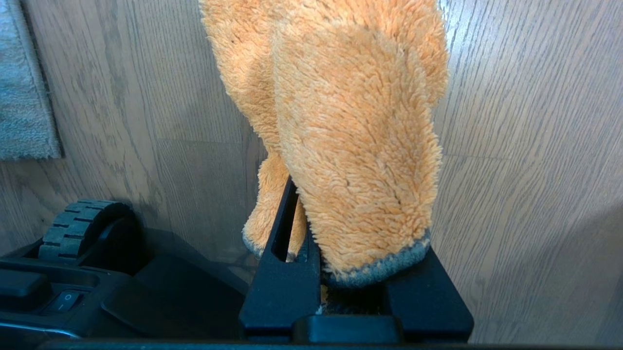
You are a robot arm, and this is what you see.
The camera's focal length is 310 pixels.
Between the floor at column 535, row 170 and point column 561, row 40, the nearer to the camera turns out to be point column 561, row 40.
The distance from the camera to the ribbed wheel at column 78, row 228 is 15.1 inches.
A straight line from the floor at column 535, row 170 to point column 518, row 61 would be 5.6 inches long.
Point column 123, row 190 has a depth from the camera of 18.5 inches.
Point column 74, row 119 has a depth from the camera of 16.6 inches.
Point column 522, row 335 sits 20.8 inches from the camera.
